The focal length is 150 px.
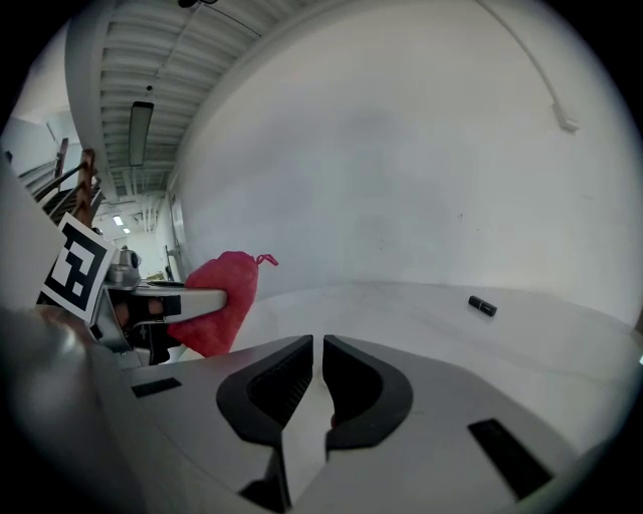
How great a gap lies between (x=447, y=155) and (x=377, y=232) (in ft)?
1.043

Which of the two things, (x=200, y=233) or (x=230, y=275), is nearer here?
(x=230, y=275)

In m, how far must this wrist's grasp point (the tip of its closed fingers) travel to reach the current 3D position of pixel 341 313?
0.261

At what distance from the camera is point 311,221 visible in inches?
22.65

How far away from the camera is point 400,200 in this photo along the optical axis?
16.15 inches

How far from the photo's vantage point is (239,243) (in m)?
0.860

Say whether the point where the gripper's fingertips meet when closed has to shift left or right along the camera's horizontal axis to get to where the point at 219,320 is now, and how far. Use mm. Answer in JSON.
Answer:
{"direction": "left", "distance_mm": 113}

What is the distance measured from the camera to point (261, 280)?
82.7 centimetres

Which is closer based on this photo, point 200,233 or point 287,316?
point 287,316

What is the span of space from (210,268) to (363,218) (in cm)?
44.0

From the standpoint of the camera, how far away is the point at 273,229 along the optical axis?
68.4cm

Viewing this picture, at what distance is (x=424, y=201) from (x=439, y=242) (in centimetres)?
12.8

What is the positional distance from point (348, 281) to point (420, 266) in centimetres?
25.4

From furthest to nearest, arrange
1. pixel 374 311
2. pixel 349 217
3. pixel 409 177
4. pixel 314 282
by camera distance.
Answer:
pixel 314 282, pixel 349 217, pixel 409 177, pixel 374 311

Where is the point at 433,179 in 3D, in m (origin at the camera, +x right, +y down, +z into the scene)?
(0.315, -0.223, 0.347)

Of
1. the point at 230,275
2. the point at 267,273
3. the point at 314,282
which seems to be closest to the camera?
the point at 230,275

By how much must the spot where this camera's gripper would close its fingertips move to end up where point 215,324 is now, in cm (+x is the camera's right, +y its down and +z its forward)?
(-11.5, 2.4, 3.7)

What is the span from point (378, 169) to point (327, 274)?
0.416m

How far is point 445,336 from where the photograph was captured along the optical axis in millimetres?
218

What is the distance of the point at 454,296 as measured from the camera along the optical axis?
325 mm

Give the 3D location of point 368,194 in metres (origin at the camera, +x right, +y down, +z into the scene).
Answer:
(0.146, -0.202, 0.453)

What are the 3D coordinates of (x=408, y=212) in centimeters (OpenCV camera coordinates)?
(25.6, -13.4, 40.7)

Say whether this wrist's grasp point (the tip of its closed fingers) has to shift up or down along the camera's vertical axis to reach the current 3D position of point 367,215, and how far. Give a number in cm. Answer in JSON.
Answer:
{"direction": "up", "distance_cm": 18.9}

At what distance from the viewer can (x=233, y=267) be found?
18.9cm

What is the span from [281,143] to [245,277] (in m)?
0.636

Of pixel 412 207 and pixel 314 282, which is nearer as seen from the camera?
pixel 412 207

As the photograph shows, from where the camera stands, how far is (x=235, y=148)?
70.4cm
